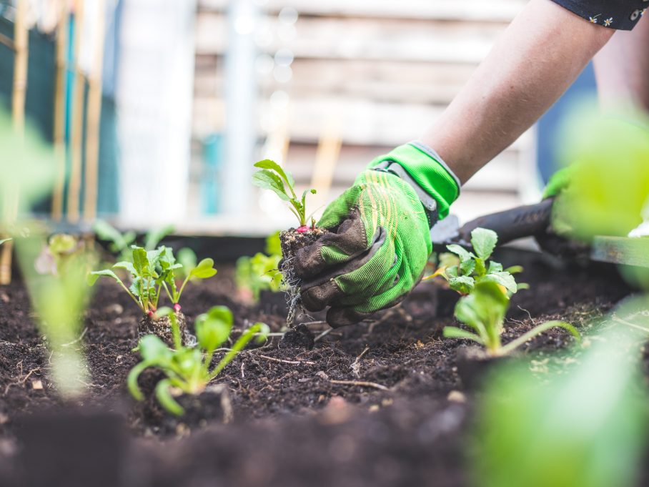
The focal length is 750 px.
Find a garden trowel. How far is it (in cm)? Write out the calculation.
Location: (509, 229)
Opposite edges: (432, 227), (587, 247)
Apparent size = √((587 − 432)² + (247 − 227)²) = 156 px
Actual size ≈ 16.8 cm
Distance from the camera = focal length × actual size / apparent size = 750 × 16.8 / 156 = 80.8 cm
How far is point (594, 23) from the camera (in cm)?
62.9
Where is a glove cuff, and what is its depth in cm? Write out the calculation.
Location: (424, 176)
Opposite edges: (394, 149), (453, 202)
Apparent size = √((453 − 394)² + (202 − 149)²) = 79 px
Actual size ≈ 7.1 cm
Distance from the camera = focal length × actual size / apparent size = 750 × 7.1 / 79 = 67.4 cm
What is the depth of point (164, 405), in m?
0.501
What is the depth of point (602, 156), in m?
0.279
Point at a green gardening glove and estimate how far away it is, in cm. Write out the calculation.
Location: (376, 235)
Opposite edges: (313, 311), (436, 154)
Apparent size = √((436 − 313)² + (311 − 154)²) = 199 px
Actual size ≈ 17.0 cm
Distance from the camera = focal length × actual size / apparent size = 750 × 17.0 / 199 = 64.1 cm
